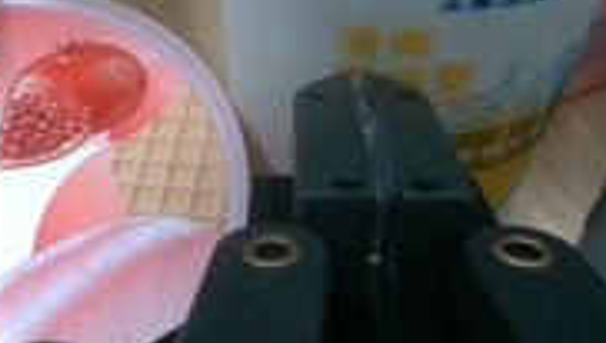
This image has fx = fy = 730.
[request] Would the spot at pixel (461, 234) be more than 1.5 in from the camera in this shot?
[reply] Yes.
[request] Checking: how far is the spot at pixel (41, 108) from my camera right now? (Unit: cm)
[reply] 11.6 cm.
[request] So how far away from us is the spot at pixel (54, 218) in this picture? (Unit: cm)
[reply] 10.5 cm.
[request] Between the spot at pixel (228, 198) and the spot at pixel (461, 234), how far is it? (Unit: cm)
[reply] 4.1 cm.
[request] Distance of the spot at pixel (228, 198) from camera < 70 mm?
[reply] No.
